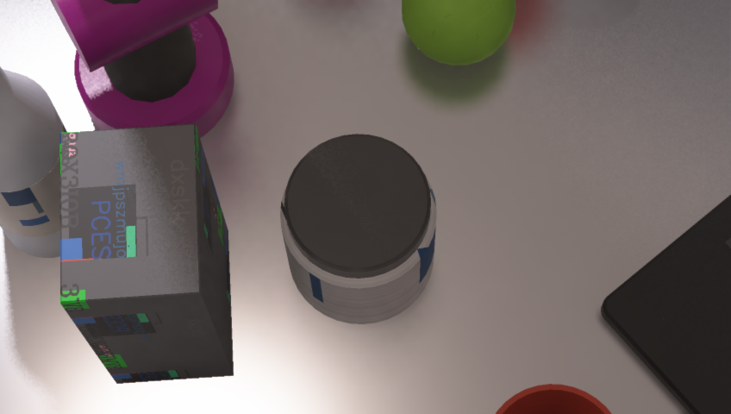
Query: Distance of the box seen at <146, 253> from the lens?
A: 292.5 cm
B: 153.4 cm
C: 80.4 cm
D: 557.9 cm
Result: C
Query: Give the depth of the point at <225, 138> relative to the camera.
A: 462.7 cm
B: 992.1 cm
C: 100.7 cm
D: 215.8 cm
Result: C
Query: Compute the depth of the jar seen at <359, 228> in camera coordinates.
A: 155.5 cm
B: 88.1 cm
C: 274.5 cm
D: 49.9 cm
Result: B
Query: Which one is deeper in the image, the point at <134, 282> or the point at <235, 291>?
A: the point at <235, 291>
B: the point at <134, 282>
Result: A
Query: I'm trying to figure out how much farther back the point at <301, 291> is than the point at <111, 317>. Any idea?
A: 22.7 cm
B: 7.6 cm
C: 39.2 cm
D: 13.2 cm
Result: D
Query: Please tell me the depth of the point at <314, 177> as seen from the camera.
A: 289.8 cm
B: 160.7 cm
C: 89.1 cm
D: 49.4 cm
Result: C
